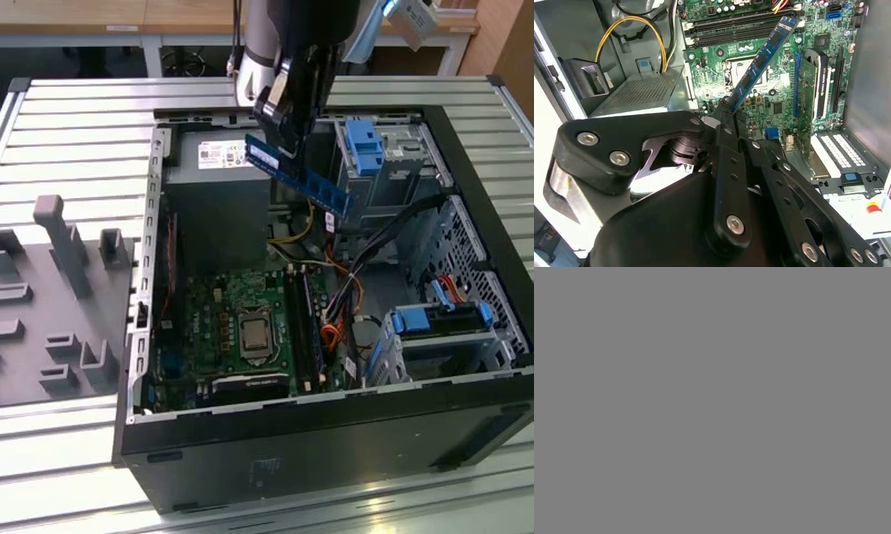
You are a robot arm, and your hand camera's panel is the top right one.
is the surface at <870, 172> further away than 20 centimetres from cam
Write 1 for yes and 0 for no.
1
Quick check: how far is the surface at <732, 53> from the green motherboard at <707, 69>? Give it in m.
Just about 0.043 metres.
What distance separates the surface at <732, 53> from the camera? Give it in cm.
I'd say 32.5 centimetres.
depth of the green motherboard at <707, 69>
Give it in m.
0.339 metres.
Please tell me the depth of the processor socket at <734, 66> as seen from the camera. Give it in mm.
I'd estimate 332 millimetres.
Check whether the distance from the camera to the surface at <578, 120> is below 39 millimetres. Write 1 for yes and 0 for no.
0
